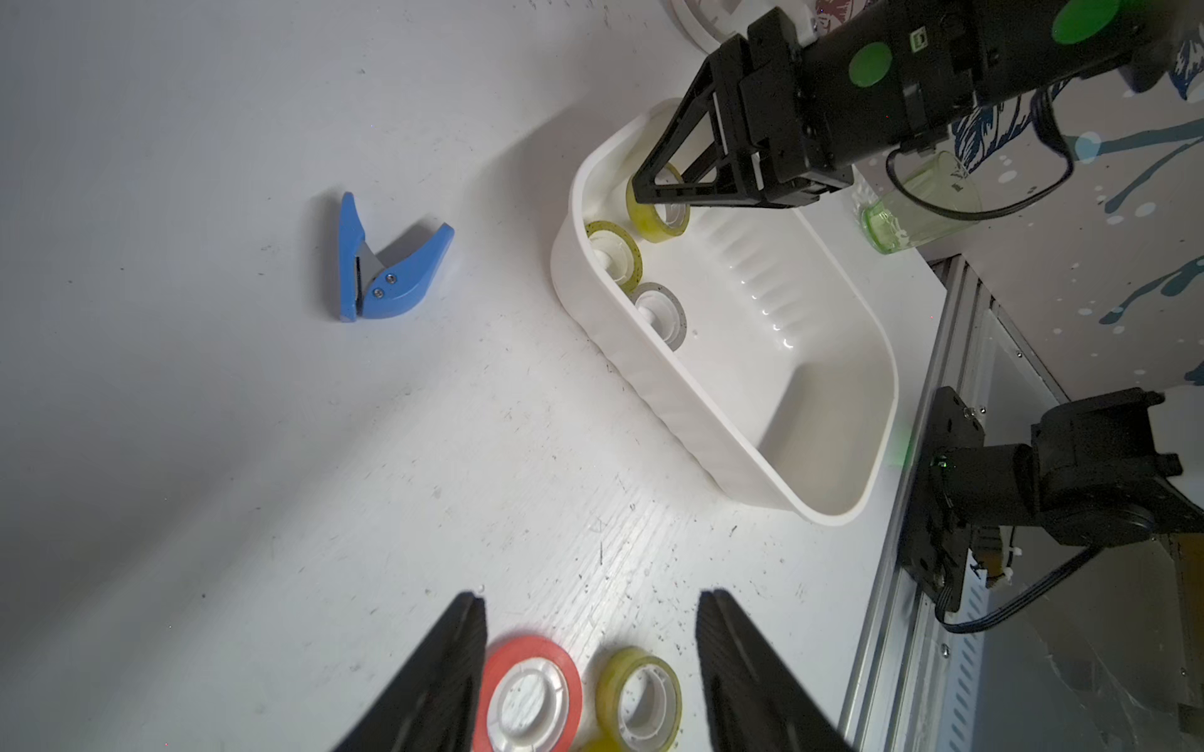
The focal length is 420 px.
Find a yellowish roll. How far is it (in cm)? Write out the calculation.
Pixel: (637, 703)
Endpoints: (596, 699), (681, 699)
Size in pixels = 681 − 596 = 85 px
Real size ≈ 4.6 cm
Distance = focal length × real size / size in pixels = 420 × 4.6 / 85 = 22.7 cm
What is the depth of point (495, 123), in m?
0.280
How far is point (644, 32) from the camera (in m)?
0.375
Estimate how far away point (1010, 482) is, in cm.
34.1
